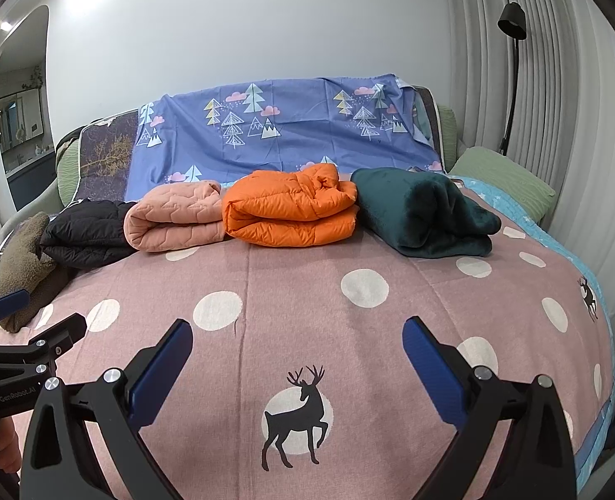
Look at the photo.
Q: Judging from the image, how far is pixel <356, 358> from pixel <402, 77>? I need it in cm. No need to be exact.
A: Approximately 149 cm.
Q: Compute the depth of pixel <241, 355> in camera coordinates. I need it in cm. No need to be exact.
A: Approximately 27 cm.
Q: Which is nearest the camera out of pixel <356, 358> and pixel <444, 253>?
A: Pixel <356, 358>.
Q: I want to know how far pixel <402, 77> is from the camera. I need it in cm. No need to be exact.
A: Approximately 115 cm.
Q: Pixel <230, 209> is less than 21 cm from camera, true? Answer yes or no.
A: No.
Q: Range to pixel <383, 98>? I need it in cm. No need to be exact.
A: Approximately 103 cm.
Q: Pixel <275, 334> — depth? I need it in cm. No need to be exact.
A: Approximately 30 cm.
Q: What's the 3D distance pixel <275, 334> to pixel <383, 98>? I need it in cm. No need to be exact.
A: Approximately 117 cm.
